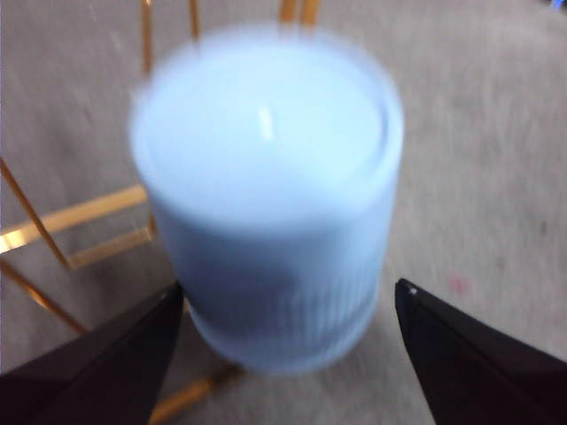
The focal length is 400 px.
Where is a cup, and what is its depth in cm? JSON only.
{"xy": [267, 186], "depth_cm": 8.7}
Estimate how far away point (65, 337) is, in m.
0.198
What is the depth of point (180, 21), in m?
0.396
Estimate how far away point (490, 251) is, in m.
0.264
